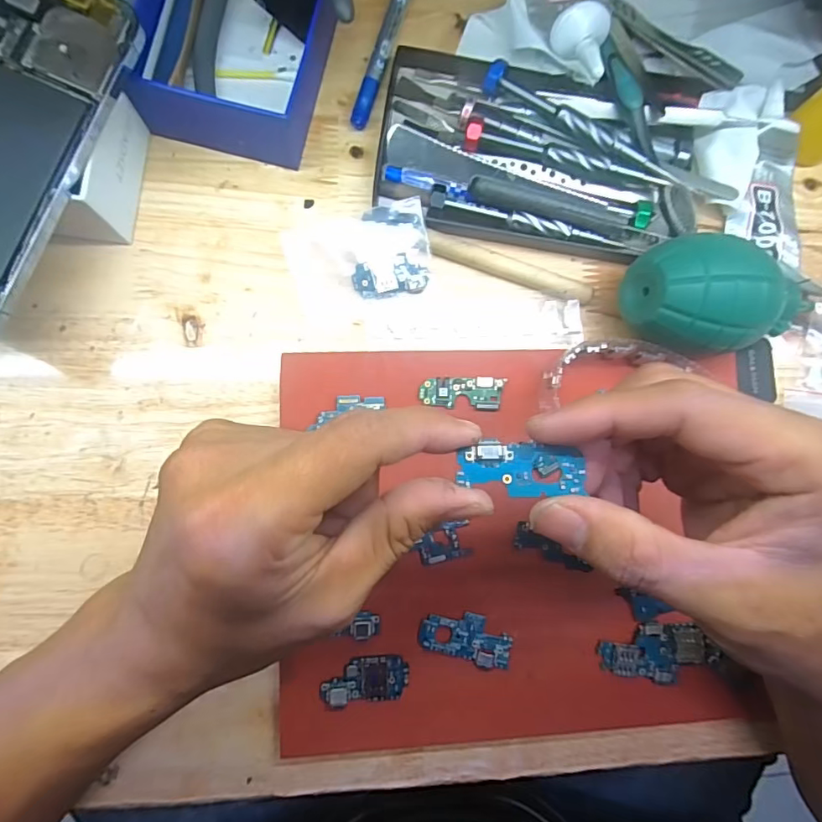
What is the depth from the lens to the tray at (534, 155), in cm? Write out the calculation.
Edge pixels: (381, 132), (736, 193)
Actual size parallel to the image plane ≈ 19.7 cm
Size in the image = √((736 - 381)² + (193 - 132)²) = 360 px
Focal length ≈ 500 px
Depth = focal length × actual size / size in the image = 500 × 19.7 / 360 = 27.4 cm
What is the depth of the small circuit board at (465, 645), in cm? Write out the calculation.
Edge pixels: (420, 623), (510, 653)
Actual size parallel to the image plane ≈ 4.7 cm
Size in the image = √((510 - 420)² + (653 - 623)²) = 95 px
Depth = focal length × actual size / size in the image = 500 × 4.7 / 95 = 24.7 cm
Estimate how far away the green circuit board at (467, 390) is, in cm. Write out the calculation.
Edge pixels: (418, 390), (502, 395)
Actual size parallel to the image plane ≈ 4.4 cm
Size in the image = √((502 - 418)² + (395 - 390)²) = 84 px
Depth = focal length × actual size / size in the image = 500 × 4.4 / 84 = 26.2 cm
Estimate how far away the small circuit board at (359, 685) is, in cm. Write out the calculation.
Edge pixels: (319, 688), (409, 673)
Actual size parallel to the image plane ≈ 4.4 cm
Size in the image = √((409 - 319)² + (688 - 673)²) = 91 px
Depth = focal length × actual size / size in the image = 500 × 4.4 / 91 = 24.2 cm
